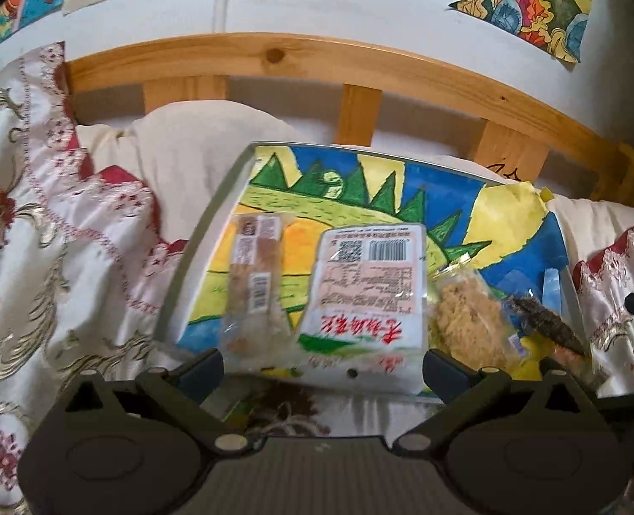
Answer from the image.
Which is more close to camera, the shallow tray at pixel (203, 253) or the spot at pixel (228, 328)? spot at pixel (228, 328)
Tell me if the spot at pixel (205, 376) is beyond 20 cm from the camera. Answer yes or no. no
